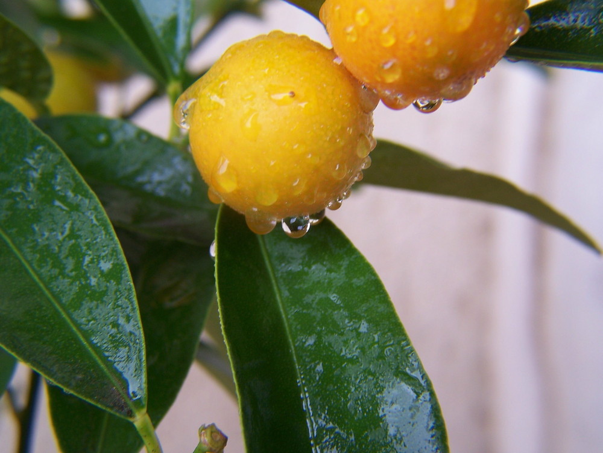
For a two-finger grasp, how wide is the yellow-orange citrus fruit at pixel column 279, row 131? Answer: Roughly 3 cm.
Quick one: the green leaf at pixel column 137, row 177 or the yellow-orange citrus fruit at pixel column 279, row 131, which is farther out from the camera? Answer: The farther one is the green leaf.
